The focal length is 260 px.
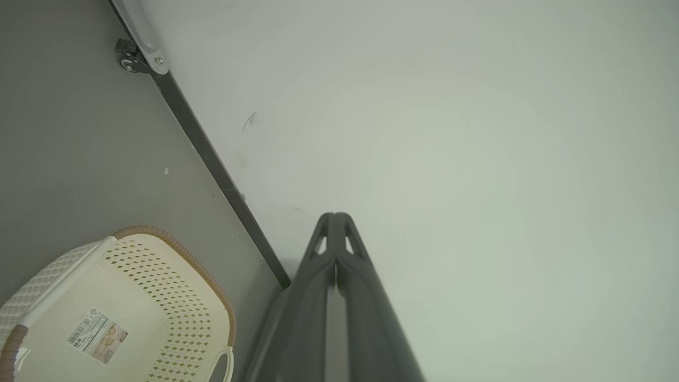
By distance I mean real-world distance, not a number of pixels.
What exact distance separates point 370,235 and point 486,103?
442 mm

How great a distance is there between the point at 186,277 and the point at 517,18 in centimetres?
71.1

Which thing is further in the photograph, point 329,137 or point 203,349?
point 329,137

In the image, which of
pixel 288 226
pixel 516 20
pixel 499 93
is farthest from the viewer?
pixel 288 226

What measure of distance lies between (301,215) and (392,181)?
0.28 metres

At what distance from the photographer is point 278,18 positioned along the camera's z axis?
453mm

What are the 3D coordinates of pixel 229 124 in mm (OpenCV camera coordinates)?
(-259, -142, 590)

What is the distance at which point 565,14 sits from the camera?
39.3 centimetres

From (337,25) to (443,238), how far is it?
585 millimetres

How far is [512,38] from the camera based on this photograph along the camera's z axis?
426 millimetres

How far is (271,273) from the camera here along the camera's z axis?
0.87 metres

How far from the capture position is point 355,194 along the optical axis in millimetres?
665

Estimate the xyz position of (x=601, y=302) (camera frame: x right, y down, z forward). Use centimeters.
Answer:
(79.8, 35.7, 73.7)

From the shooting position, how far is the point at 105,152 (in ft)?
1.42

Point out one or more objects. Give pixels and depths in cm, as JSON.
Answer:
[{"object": "basket", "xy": [133, 297], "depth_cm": 43.3}]

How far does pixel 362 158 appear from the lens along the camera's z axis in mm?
601

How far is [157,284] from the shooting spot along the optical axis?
0.44 m

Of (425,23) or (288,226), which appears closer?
(425,23)
